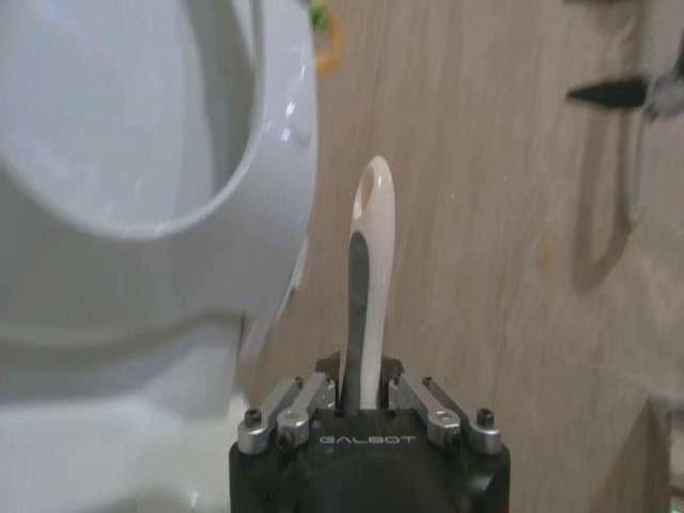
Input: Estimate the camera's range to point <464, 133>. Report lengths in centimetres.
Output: ~62.6 centimetres.
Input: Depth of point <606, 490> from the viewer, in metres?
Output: ~0.439 metres.
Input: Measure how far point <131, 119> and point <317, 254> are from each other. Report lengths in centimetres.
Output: ~45.8 centimetres.
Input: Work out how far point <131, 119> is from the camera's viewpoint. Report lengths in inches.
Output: ~12.5 inches.
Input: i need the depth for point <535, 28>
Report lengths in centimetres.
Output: ~59.1 centimetres.
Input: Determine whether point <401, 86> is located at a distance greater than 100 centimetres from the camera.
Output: Nope.
